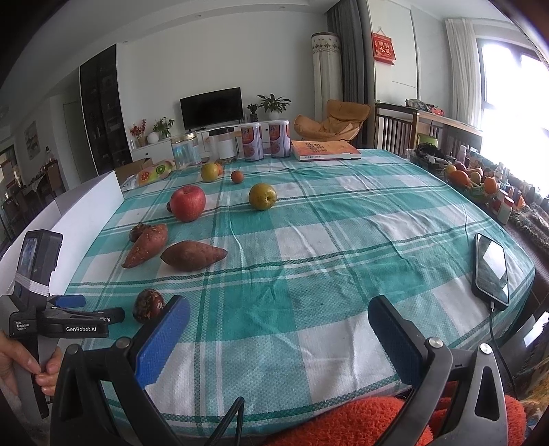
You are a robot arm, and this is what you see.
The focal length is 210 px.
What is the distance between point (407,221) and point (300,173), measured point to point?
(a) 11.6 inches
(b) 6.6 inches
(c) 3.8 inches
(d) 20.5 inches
a
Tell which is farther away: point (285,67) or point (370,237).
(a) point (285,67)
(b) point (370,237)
a
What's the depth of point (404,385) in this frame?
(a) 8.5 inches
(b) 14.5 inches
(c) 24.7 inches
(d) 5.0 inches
d
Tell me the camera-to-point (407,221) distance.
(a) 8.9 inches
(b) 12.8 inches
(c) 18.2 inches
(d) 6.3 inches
b
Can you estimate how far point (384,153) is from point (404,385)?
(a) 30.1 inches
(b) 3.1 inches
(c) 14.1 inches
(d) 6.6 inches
a
